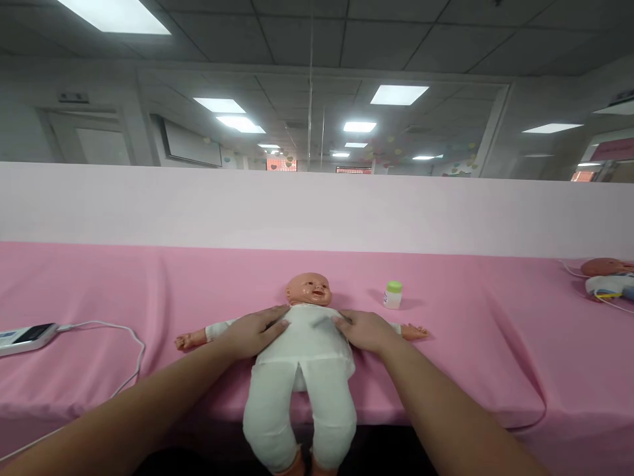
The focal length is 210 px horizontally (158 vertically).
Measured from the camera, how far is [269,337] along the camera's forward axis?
39.6 centimetres

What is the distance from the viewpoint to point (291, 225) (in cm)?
109.1

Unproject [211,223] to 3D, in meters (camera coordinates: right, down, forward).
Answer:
(-0.502, -0.094, 1.019)

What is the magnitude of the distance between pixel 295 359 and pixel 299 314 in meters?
0.123

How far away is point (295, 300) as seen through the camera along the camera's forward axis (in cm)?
49.6

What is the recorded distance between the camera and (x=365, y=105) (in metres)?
2.608

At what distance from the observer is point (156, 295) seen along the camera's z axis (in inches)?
24.72

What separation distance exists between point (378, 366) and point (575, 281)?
1032 mm

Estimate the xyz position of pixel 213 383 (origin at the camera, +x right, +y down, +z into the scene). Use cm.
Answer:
(-15.8, 29.5, 32.8)

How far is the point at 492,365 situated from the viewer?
1.290 ft

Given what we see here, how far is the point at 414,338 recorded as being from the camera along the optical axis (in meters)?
0.449

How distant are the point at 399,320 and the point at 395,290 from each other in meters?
0.096

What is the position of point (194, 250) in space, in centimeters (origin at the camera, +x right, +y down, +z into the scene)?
(-57.6, 7.6, 100.3)

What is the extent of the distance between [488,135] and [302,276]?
305.9 cm

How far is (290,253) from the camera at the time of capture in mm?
1107

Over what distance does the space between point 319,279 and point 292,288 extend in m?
0.073

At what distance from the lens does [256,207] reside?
1021 millimetres
